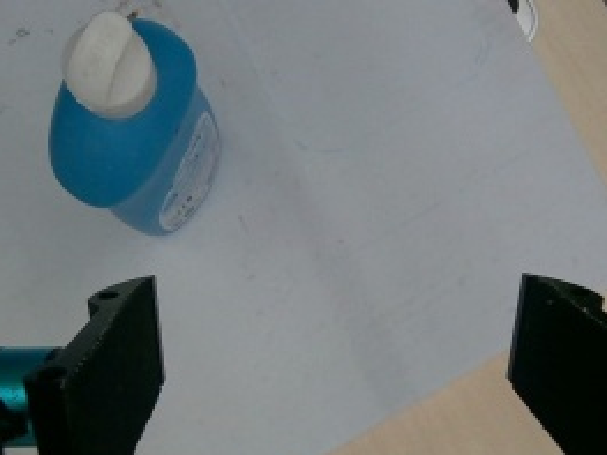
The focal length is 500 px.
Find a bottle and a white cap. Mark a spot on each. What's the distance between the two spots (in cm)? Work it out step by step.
Bottle: at (132, 130), depth ~ 20.3 cm
White cap: at (109, 65), depth ~ 17.7 cm
Gap across the image ~ 1.5 cm
Depth gap = 20.3 - 17.7 = 2.6 cm
Straight-line distance = sqrt(gap across the image**2 + depth gap**2) = sqrt(1.5**2 + 2.6**2) = 3.0 cm
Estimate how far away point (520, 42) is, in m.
0.391
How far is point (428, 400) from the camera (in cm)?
39.8
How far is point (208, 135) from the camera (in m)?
0.296
